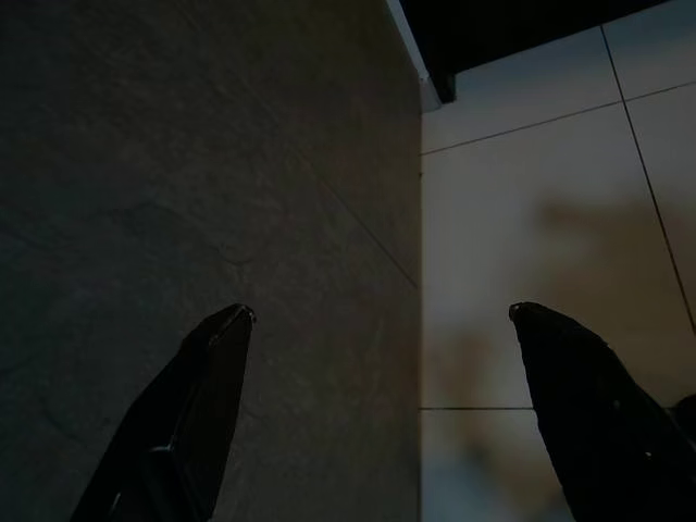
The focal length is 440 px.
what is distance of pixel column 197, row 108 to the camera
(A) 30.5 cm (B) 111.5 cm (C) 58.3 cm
A

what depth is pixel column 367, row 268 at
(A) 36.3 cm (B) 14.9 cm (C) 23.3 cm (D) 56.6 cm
D

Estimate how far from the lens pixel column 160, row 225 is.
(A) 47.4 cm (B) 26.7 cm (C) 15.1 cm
B

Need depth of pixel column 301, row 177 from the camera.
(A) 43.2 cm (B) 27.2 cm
A

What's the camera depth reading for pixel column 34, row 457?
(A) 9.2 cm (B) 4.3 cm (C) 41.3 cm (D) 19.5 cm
D

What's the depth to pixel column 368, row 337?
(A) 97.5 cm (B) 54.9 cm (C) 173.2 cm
B

